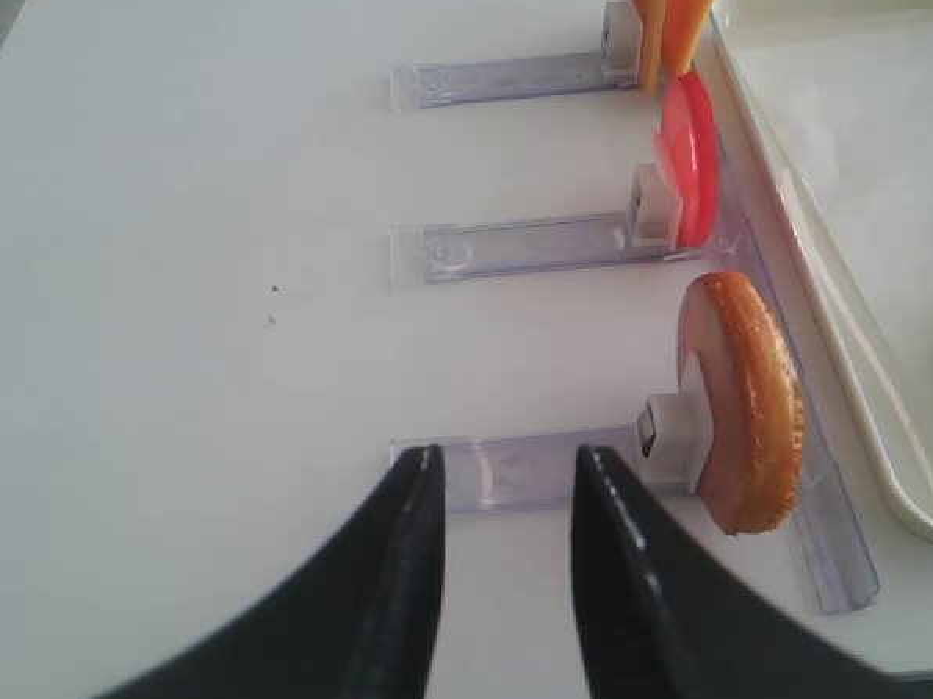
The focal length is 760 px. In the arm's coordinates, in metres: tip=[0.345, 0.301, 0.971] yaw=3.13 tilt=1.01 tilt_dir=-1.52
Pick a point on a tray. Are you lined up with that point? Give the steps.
Tray: at (864, 77)
Going straight down, the gripper lands at: (555, 697)
Offset right in the image ≈ 0.204 m
Offset up in the image ≈ 0.333 m
Image right, in the arm's axes = (cos(yaw), sin(yaw)) = (cos(3.13), sin(3.13)) = (-1.000, 0.012)
Image up, in the arm's axes = (-sin(yaw), cos(yaw)) = (-0.012, -1.000)
Move = offset right × image right + offset up × image up = 0.204 × (-1.000, 0.012) + 0.333 × (-0.012, -1.000) = (-0.208, -0.331) m
Goal = tip + move = (0.345, 0.301) + (-0.208, -0.331) = (0.137, -0.030) m
Length of the move = √((-0.208)² + (-0.331)²) = 0.391 m
Lined up (within 0.02 m)? 0.391 ≥ 0.02, so no
